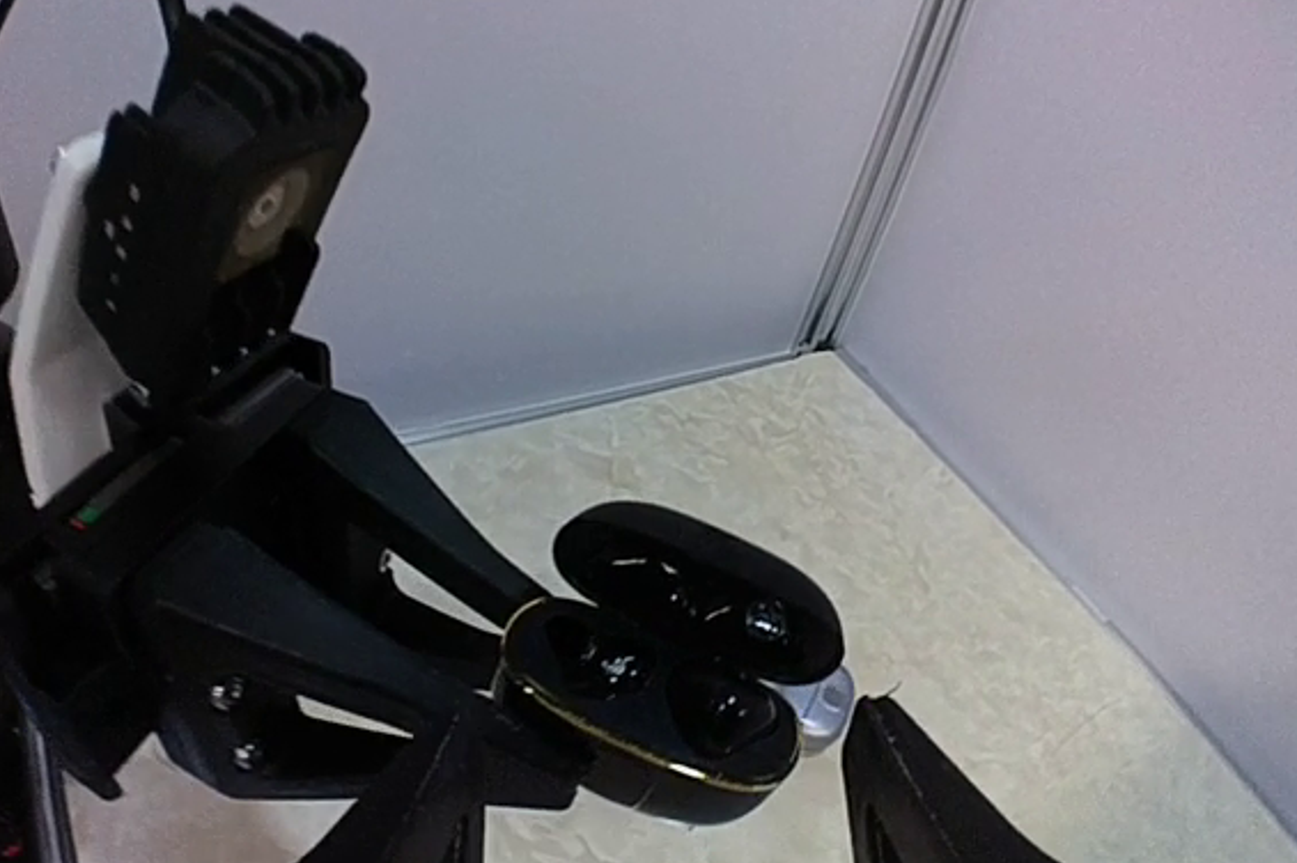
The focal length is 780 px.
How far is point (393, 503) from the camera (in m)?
0.138
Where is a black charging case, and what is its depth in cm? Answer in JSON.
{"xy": [643, 675], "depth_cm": 12.0}
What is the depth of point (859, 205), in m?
0.722
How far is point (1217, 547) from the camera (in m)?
0.472
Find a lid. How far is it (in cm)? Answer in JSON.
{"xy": [694, 584], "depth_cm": 12.7}
